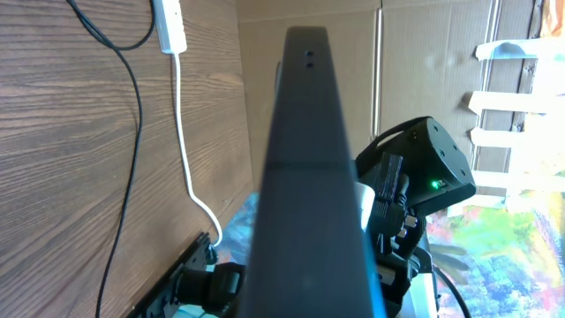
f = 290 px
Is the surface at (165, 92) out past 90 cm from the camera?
no
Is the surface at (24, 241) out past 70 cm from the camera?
no
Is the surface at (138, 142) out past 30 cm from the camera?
yes
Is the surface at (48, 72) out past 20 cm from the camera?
yes
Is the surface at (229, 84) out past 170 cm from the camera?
no
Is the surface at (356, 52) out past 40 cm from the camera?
yes
